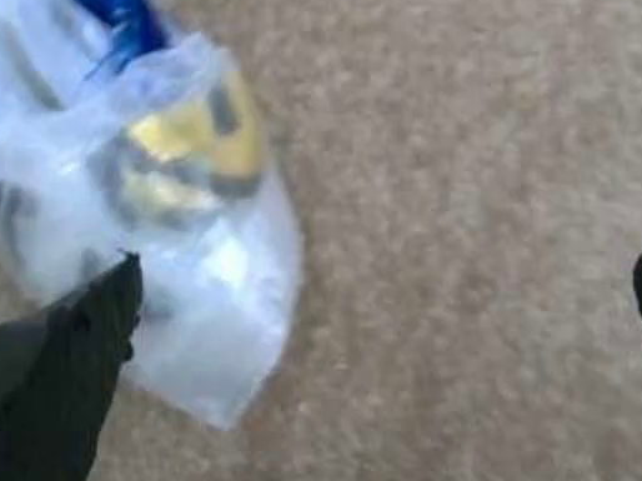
**which of the surface at (x=49, y=203) and the surface at (x=434, y=260) does the camera see from farther away**
My answer is the surface at (x=434, y=260).

**I'd like to know which is nearer the camera: the surface at (x=572, y=225) or the surface at (x=314, y=380).**
I'd say the surface at (x=314, y=380).

**Now find how far the surface at (x=314, y=380) is from the surface at (x=516, y=341). Roughly is fine.**
About 3 inches, straight-line.

